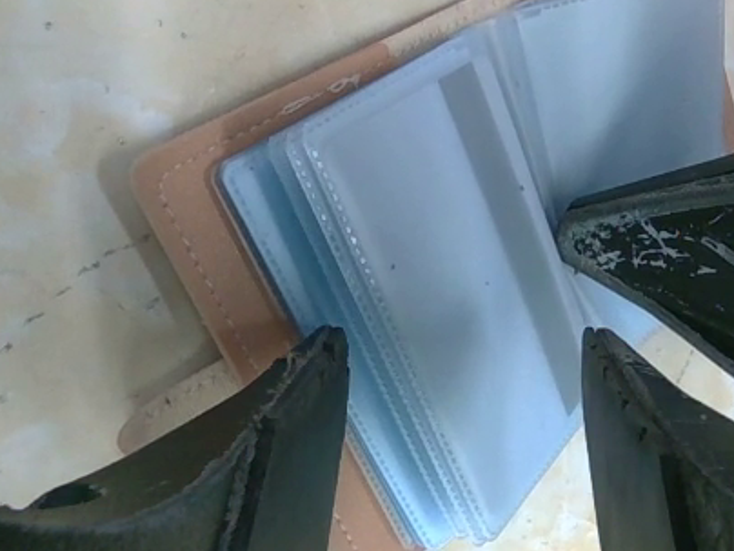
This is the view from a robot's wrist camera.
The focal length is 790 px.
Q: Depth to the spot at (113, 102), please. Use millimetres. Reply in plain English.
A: The estimated depth of the spot at (113, 102) from the camera is 145 millimetres.
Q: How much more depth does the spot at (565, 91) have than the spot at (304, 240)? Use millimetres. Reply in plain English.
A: The depth of the spot at (565, 91) minus the depth of the spot at (304, 240) comes out to 31 millimetres.
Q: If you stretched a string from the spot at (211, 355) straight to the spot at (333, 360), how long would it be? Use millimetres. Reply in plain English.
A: Measured in 3D, the distance from the spot at (211, 355) to the spot at (333, 360) is 34 millimetres.
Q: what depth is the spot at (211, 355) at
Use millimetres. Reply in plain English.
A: The spot at (211, 355) sits 159 millimetres from the camera.
